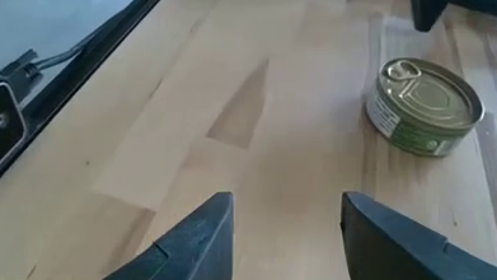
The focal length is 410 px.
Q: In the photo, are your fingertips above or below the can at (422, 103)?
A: Below.
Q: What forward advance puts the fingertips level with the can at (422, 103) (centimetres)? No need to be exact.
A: 20 centimeters.
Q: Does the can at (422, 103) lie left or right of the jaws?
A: Right.
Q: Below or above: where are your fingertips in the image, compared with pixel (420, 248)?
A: Above.
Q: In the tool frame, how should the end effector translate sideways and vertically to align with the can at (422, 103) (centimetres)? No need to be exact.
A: Right: 11 centimeters and down: 3 centimeters.
